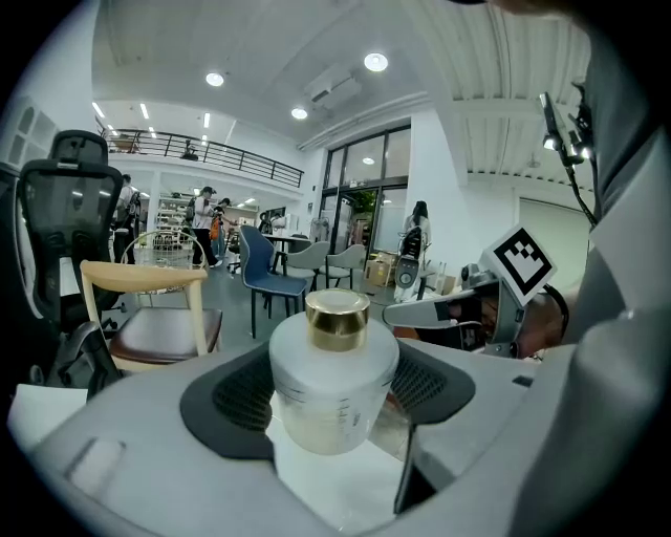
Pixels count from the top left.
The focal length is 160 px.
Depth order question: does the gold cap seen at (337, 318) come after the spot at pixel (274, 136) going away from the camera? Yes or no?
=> no
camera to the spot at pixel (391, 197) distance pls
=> around 412cm
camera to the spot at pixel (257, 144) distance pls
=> around 445cm
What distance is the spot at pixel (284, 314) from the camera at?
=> around 154cm
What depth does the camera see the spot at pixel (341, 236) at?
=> around 541cm
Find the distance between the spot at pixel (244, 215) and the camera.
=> around 573cm
